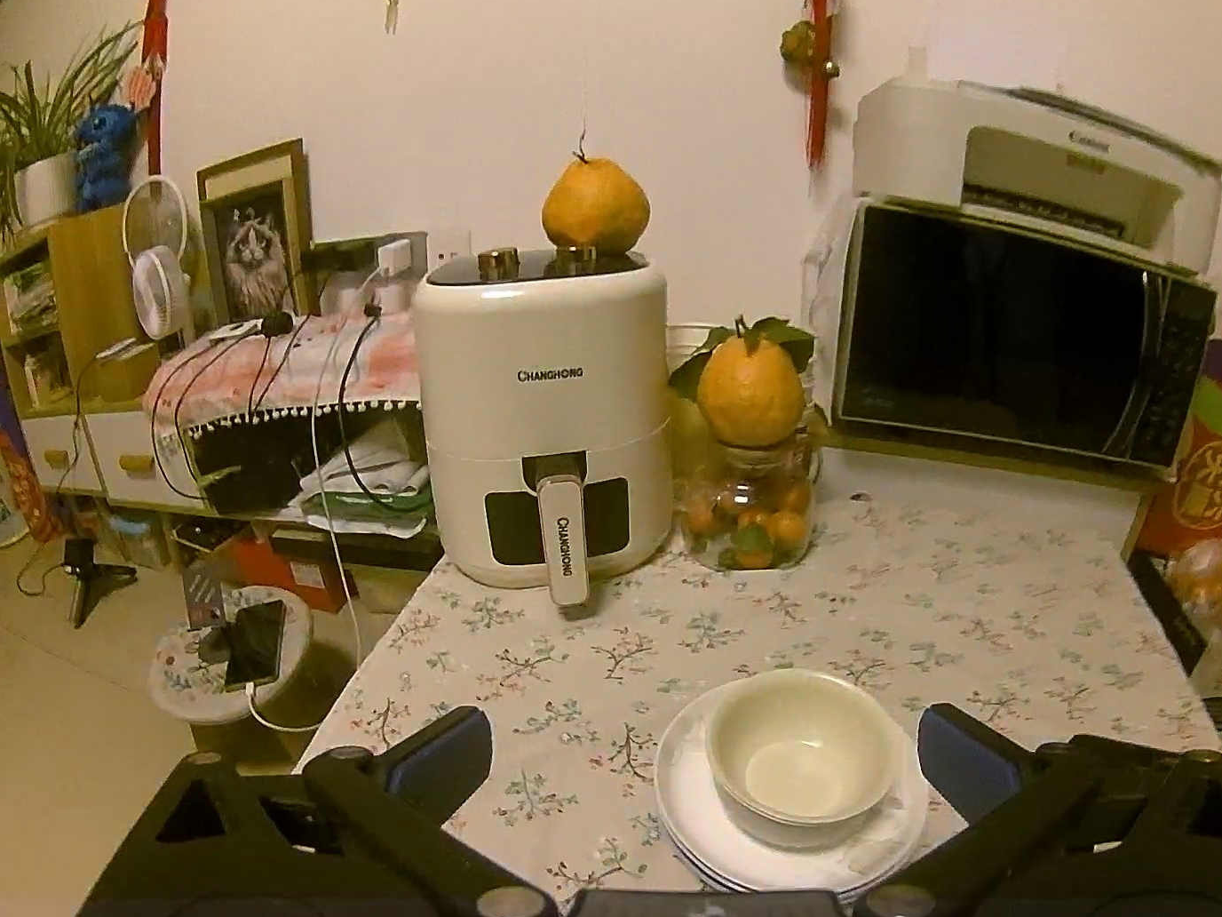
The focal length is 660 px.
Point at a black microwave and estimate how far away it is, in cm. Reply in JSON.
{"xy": [973, 328], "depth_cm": 62.0}
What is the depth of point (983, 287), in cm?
59.5
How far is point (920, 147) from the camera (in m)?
0.524
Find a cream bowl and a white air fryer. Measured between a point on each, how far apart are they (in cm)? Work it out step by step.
Cream bowl: pixel (800, 749), depth ≈ 41.2 cm
White air fryer: pixel (539, 347), depth ≈ 48.6 cm
Offset across the image ≈ 34.5 cm
Depth offset = 48.6 − 41.2 = 7.4 cm
Distance = √(offset across the image² + depth offset²) = √(34.5² + 7.4²) = 35.3 cm
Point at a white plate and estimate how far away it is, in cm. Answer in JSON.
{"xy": [736, 861], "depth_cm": 35.5}
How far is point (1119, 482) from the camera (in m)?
0.732
